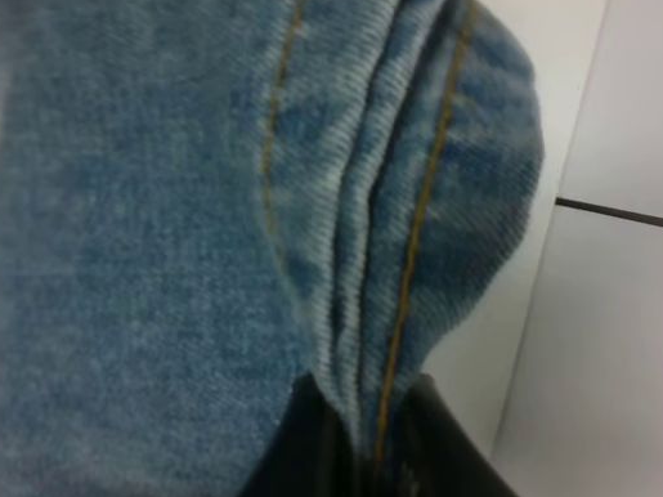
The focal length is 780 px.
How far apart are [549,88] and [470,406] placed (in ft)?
0.538

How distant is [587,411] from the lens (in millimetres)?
367

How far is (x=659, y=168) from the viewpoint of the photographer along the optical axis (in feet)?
1.100

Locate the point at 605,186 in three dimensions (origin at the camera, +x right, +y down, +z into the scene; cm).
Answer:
(12.6, -2.9, 36.1)

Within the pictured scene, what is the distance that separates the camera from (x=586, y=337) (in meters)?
0.364

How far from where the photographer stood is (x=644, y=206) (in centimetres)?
33.9

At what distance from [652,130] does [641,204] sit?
0.032 m

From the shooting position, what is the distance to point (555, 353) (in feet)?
1.227

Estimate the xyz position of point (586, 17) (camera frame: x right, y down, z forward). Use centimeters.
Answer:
(12.6, -11.4, 38.7)

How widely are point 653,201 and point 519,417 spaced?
124 mm

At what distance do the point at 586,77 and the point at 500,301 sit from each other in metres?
0.118

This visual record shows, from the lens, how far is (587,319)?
0.362m

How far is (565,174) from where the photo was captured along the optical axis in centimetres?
38.5

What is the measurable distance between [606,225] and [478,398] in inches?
4.32

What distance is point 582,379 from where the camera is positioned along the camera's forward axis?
1.205ft

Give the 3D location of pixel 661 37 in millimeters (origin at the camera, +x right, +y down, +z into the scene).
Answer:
(144, -92, 345)

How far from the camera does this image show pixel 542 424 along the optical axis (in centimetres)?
38.1
